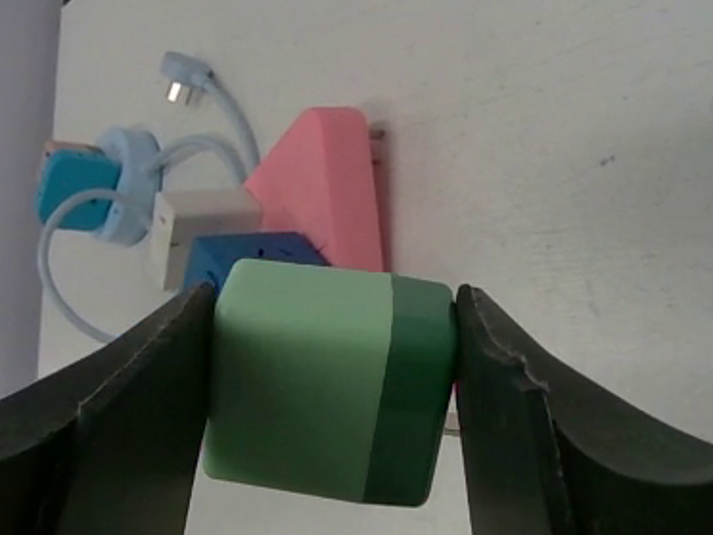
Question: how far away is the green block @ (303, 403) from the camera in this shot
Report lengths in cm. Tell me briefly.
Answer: 14 centimeters or so.

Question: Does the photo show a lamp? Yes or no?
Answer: no

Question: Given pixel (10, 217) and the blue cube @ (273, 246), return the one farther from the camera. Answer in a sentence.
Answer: The more distant is pixel (10, 217).

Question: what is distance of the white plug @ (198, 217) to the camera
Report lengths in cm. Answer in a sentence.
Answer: It's 42 centimeters away.

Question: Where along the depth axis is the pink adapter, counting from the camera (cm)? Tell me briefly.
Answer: Roughly 39 centimeters from the viewpoint.

